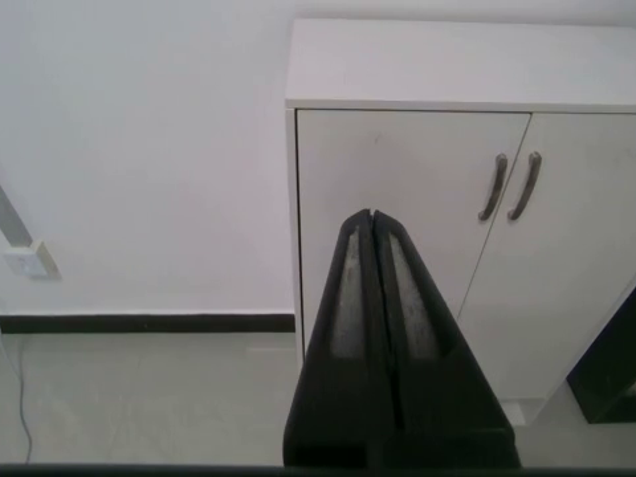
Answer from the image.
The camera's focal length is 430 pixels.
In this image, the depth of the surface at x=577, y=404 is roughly 93.3 cm.
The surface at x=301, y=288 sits 55.6 cm from the camera.
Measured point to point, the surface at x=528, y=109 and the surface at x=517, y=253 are 20.6 cm apart.
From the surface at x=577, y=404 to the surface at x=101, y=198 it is 107.8 cm.
